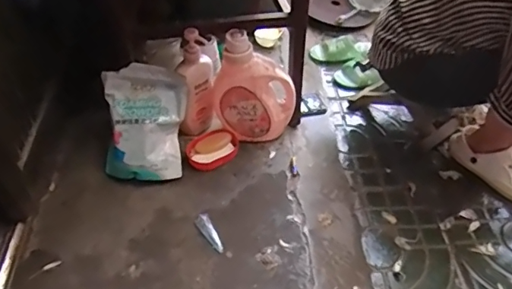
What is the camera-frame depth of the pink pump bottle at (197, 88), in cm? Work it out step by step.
Edges: (194, 27), (194, 135)
Physical span across the line of sight ≈ 23.1 cm
Span in the image = 135 - 27 = 108 px
Focal length ≈ 480 px
Depth = focal length * physical span / span in the image = 480 * 23.1 / 108 = 102.7 cm
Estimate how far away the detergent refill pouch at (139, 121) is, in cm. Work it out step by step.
Edges: (144, 63), (144, 180)
Physical span across the line of sight ≈ 24.2 cm
Span in the image = 180 - 63 = 117 px
Depth = focal length * physical span / span in the image = 480 * 24.2 / 117 = 99.3 cm
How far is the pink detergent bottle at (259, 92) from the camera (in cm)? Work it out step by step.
Edges: (243, 29), (243, 141)
Physical span across the line of sight ≈ 24.0 cm
Span in the image = 141 - 29 = 112 px
Depth = focal length * physical span / span in the image = 480 * 24.0 / 112 = 102.9 cm
